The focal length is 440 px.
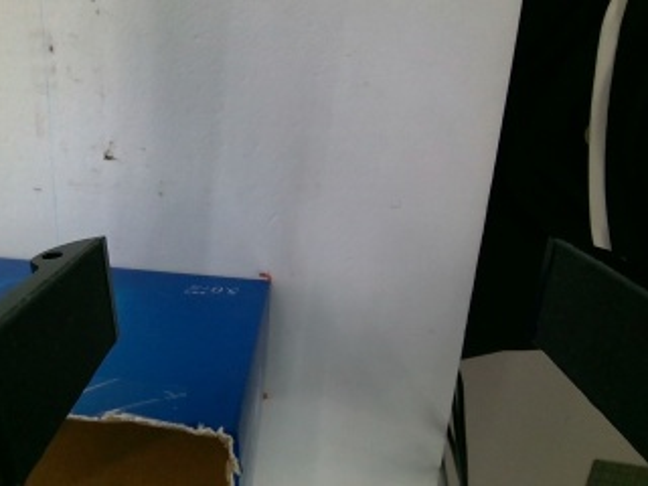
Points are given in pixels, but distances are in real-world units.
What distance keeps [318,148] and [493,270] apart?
221 millimetres

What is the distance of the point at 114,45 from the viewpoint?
270mm

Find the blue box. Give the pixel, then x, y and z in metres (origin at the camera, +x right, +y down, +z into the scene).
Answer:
[179, 343], at (-0.072, 0.050, 0.212)

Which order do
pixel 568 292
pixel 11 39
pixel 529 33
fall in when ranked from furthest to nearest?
pixel 529 33 > pixel 11 39 > pixel 568 292

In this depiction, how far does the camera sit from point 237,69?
0.278 m

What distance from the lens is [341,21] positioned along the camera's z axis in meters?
0.275

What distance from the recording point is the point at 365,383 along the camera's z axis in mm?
337

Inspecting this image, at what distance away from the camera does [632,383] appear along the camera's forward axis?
78 millimetres

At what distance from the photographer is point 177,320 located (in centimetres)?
23.4

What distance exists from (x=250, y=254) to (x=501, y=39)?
212 mm

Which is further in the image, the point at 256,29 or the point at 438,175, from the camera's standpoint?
the point at 438,175

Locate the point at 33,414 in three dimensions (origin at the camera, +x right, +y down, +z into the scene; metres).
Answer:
(-0.046, 0.027, 0.066)

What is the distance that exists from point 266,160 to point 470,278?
166mm

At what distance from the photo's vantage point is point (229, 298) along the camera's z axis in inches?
10.73

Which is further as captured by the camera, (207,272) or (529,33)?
(529,33)

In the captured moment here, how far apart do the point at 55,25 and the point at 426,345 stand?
13.14 inches

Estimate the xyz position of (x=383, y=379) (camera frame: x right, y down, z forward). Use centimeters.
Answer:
(4.4, 10.3, 33.7)

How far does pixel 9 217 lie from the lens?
29.2 cm
